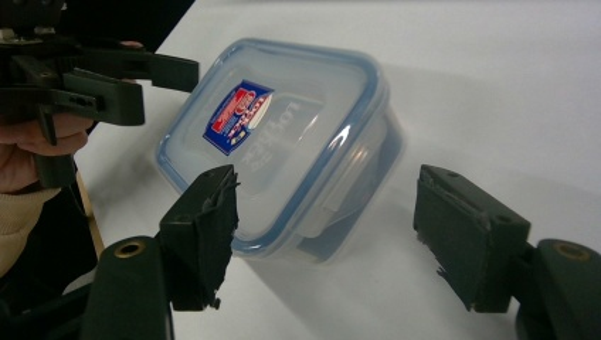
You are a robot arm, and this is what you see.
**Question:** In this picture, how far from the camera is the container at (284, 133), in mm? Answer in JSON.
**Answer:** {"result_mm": 128}

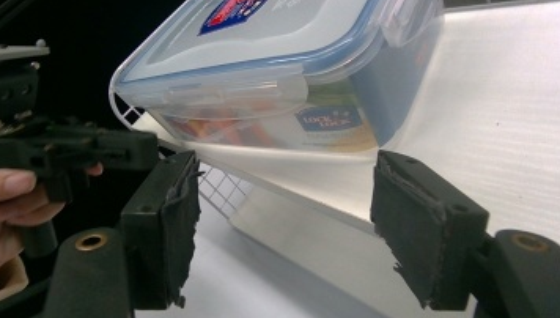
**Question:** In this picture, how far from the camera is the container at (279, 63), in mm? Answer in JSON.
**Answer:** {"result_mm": 142}

